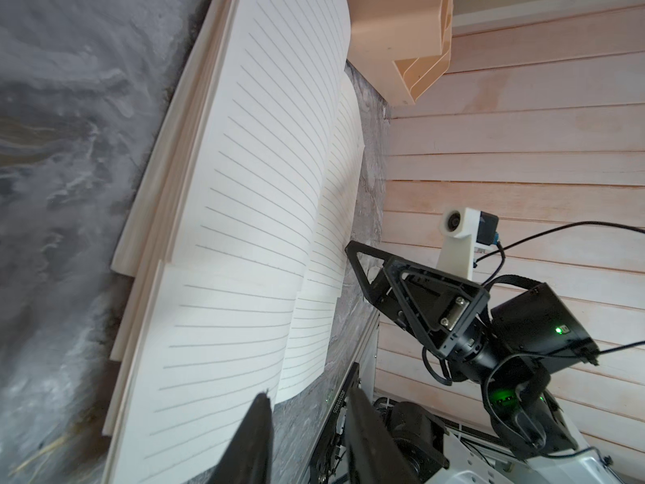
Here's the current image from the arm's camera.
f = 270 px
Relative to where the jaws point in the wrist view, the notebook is 2.7 cm up.
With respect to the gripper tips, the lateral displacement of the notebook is 4.0 cm left.
